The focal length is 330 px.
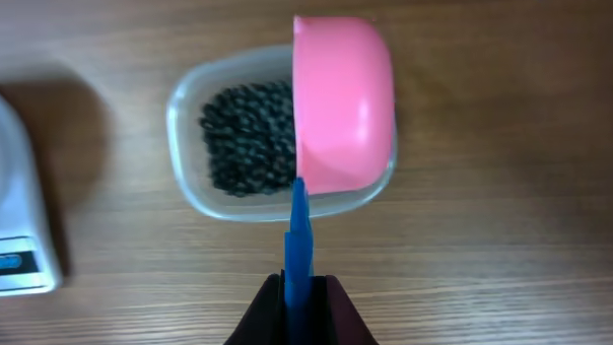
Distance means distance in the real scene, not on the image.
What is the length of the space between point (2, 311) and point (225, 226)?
0.27m

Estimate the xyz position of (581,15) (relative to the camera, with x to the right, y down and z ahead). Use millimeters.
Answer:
(233, -133, 278)

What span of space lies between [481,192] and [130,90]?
0.34m

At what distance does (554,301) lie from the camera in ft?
1.02

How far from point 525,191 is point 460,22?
162 mm

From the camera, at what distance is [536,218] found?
301mm

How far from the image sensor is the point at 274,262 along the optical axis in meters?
0.32

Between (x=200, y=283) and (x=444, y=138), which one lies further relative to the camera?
(x=200, y=283)

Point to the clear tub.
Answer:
(182, 166)

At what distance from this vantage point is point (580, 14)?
27.8 cm

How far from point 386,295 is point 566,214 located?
18.1 centimetres

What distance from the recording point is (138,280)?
33.3 centimetres

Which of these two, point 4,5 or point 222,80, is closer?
point 222,80

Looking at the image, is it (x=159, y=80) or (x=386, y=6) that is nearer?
(x=386, y=6)

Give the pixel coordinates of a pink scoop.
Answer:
(344, 100)

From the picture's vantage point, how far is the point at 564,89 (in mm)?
286

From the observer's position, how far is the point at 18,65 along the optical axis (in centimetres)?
31.4

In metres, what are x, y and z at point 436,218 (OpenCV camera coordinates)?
(0.121, 0.043, 0.307)

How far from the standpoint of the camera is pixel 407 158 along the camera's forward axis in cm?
30.2
